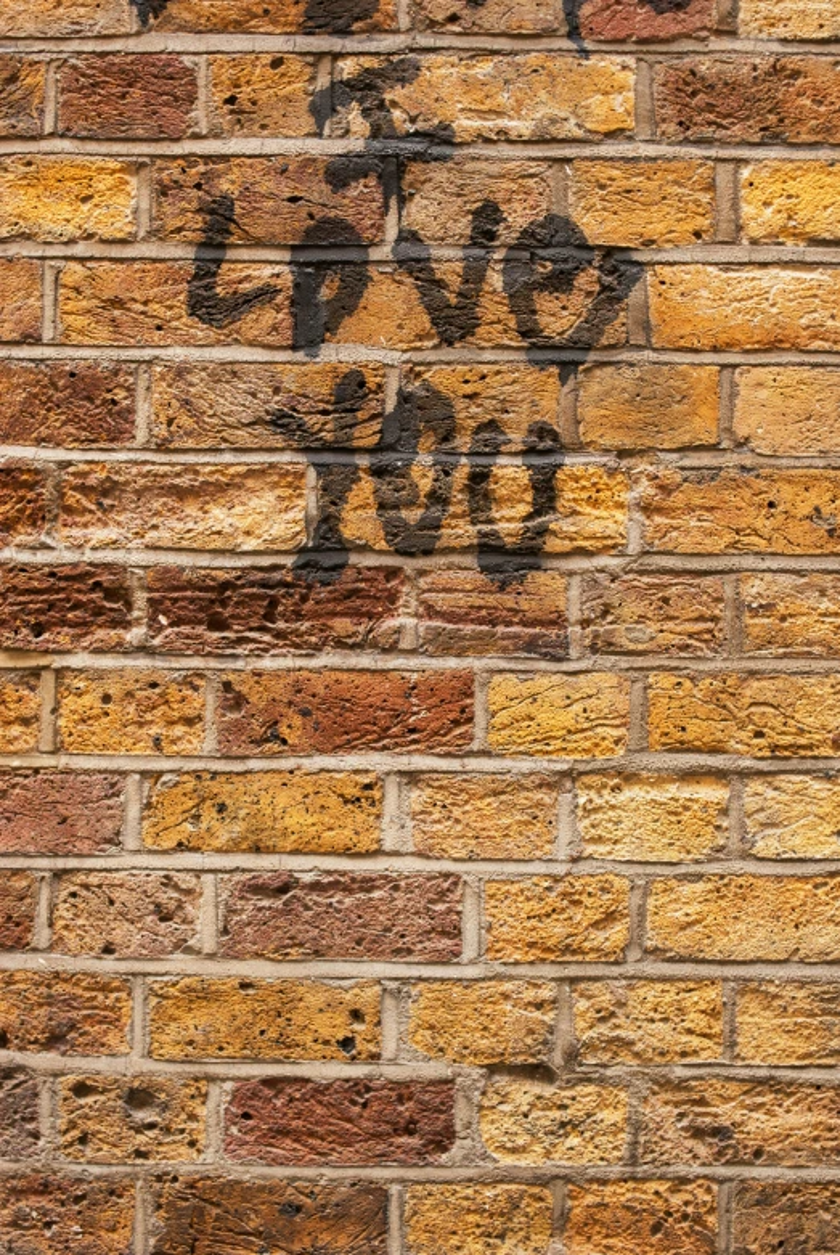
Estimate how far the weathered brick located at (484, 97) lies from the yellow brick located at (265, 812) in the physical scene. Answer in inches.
21.7
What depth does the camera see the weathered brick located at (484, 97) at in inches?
45.3
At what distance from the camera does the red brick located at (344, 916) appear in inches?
44.9
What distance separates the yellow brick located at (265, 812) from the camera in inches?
45.1
